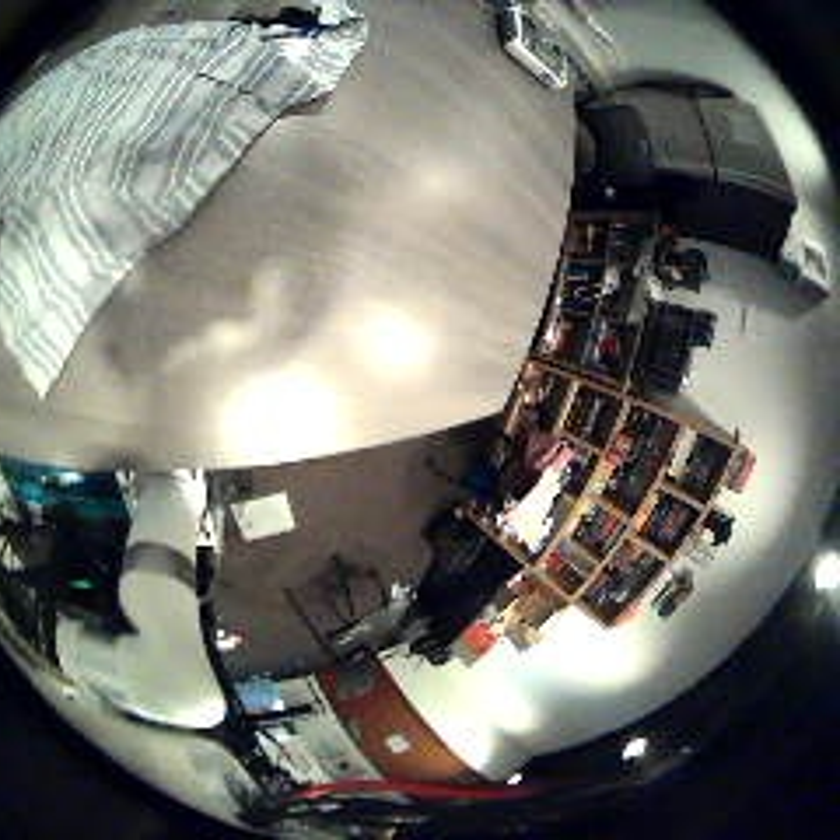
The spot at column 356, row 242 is 0.0 cm above the table.
